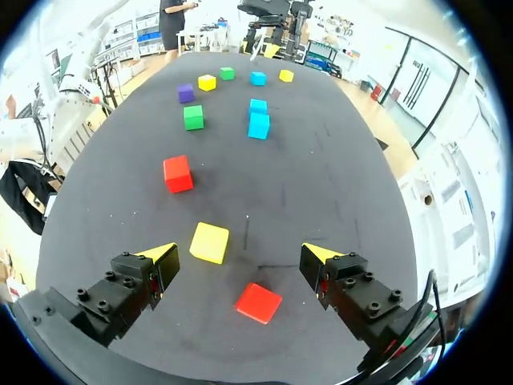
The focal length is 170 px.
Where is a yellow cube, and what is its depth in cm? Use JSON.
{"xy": [209, 244], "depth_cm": 14.3}
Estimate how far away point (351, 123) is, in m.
0.361
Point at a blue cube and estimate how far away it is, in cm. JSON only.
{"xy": [259, 120], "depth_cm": 24.9}
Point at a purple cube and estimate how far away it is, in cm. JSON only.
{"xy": [186, 91], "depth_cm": 28.9}
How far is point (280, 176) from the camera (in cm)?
23.1
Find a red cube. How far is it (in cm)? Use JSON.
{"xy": [177, 172], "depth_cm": 18.0}
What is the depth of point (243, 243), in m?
0.177
